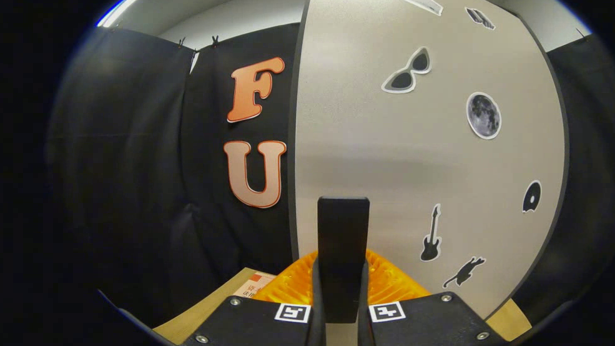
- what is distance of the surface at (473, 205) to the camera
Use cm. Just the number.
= 14.8
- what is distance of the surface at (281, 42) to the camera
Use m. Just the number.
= 0.737
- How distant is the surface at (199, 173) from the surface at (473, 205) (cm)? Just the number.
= 96.7
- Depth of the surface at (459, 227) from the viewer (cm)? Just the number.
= 15.2
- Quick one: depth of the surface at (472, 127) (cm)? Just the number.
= 14.2
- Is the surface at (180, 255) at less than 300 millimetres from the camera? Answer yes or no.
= No.
